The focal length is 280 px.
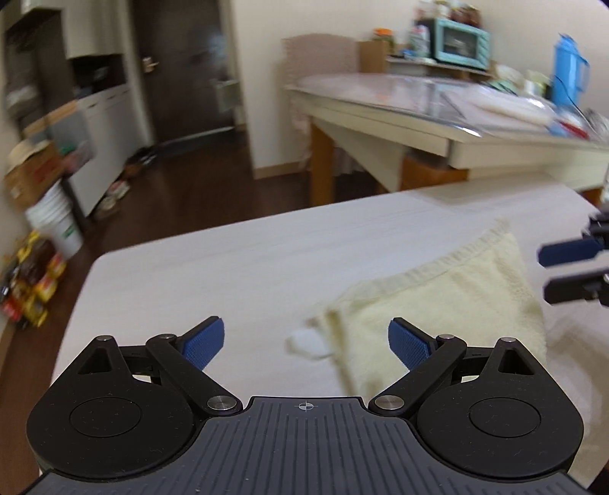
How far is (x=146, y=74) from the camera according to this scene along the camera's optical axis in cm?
236.5

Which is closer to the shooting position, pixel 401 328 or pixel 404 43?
pixel 401 328

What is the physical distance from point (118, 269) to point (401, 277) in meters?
0.30

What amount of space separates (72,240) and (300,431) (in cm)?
192.5

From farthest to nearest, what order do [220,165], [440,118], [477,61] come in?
[220,165], [477,61], [440,118]

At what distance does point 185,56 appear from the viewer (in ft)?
7.79

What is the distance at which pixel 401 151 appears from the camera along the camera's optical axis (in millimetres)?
443

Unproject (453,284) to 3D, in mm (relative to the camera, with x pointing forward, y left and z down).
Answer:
(226, -132, 31)

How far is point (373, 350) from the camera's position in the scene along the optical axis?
191mm

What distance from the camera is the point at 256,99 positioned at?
156.5 centimetres

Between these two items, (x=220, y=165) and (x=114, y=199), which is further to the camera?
(x=220, y=165)

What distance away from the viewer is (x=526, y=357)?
0.07 metres

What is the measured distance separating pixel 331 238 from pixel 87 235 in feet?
6.21

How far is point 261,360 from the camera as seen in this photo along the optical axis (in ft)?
0.63

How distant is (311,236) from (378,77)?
0.69 meters

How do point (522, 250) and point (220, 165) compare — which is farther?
point (220, 165)

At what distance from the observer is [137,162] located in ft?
7.12

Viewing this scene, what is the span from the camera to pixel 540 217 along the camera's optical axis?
0.30 metres

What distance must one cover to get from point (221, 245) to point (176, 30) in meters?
3.27

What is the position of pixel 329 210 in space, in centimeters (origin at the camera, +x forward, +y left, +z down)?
(33.6, -3.0, -4.6)

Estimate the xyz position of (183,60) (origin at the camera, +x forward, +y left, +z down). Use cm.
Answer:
(239.1, 132.2, -206.6)

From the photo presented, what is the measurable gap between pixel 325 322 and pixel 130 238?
1599mm

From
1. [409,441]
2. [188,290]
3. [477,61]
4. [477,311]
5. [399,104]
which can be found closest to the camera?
[409,441]
